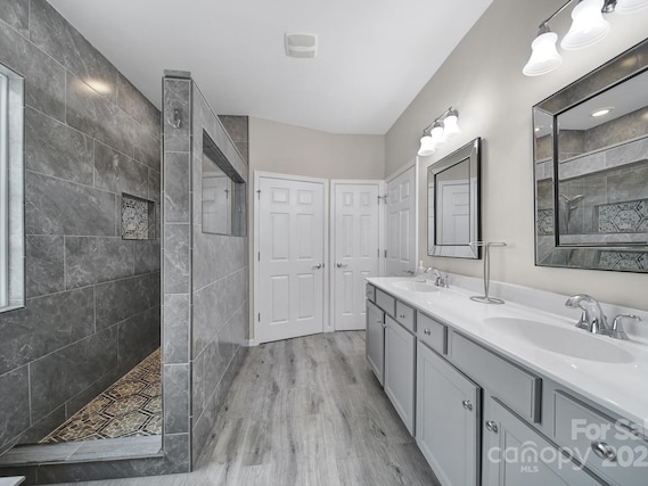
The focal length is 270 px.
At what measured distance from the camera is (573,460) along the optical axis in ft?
2.15

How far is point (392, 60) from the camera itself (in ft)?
7.10

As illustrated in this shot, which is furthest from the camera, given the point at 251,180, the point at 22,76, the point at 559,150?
the point at 251,180

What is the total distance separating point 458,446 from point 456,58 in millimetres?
2435

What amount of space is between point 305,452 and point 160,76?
10.4ft

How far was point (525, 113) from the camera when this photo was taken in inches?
55.2

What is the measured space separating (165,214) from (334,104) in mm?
2213

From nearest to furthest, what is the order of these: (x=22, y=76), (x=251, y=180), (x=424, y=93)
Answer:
(x=22, y=76), (x=424, y=93), (x=251, y=180)

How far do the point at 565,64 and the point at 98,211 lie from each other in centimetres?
300

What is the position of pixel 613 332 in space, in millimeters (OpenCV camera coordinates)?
(995, 309, 916)

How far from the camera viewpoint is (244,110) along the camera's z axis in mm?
3068

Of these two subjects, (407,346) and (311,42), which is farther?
(311,42)

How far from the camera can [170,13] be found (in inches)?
68.1

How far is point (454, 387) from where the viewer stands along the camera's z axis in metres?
1.12

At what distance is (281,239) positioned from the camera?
3.31 m

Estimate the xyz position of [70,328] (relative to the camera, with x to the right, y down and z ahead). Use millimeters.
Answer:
(-1701, 572, 1791)

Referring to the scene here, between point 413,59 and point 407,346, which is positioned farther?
point 413,59

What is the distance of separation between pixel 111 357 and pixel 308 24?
2.94 meters

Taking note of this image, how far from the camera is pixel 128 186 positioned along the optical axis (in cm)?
240

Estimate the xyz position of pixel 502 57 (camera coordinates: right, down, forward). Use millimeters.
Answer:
(1045, -1085, 1556)

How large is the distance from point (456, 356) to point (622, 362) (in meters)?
0.48

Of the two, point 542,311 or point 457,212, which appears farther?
point 457,212

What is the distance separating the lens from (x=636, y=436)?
53 centimetres
